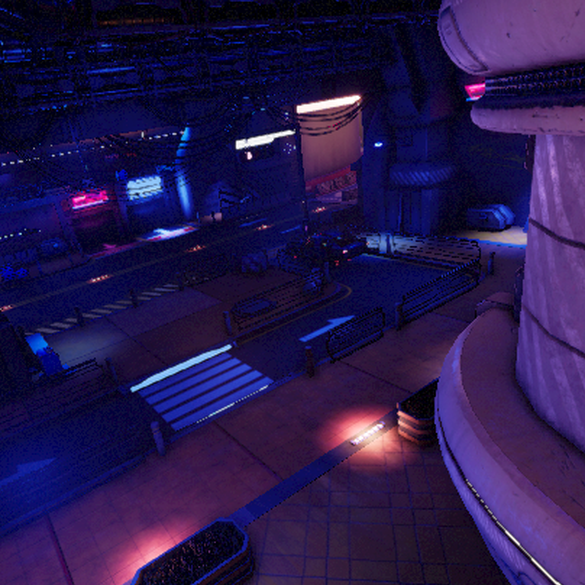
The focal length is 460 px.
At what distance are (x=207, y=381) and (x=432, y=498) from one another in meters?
8.66

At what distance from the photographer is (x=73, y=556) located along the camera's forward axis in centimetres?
941

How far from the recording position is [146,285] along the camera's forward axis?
27.5 meters

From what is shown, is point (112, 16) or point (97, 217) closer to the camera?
point (112, 16)

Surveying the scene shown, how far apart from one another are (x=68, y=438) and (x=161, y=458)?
3834 millimetres

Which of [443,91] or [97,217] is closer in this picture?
[443,91]

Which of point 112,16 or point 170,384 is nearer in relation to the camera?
point 112,16

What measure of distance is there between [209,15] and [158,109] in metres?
11.9

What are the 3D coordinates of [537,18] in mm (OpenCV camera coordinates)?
(1509, -1699, 3198)

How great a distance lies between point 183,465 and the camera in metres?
11.9

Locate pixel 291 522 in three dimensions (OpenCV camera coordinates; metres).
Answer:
(-0.05, 5.06, 9.88)

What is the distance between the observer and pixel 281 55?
21.6 metres

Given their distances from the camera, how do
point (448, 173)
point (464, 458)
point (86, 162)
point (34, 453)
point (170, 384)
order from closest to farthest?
point (464, 458) → point (34, 453) → point (170, 384) → point (448, 173) → point (86, 162)

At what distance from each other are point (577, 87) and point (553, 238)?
1643mm

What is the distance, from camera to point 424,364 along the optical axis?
50.7 ft

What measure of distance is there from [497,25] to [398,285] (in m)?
19.4

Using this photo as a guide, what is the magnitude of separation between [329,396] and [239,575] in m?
6.60

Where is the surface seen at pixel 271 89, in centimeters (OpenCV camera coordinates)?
(-129, -1084, 2576)

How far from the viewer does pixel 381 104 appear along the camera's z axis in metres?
30.4

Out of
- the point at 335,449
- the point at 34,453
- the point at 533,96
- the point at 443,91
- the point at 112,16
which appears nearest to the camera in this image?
the point at 533,96

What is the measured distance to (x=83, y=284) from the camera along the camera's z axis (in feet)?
96.6

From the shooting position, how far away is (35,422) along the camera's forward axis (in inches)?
571

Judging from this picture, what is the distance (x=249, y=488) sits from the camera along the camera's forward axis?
10908 millimetres
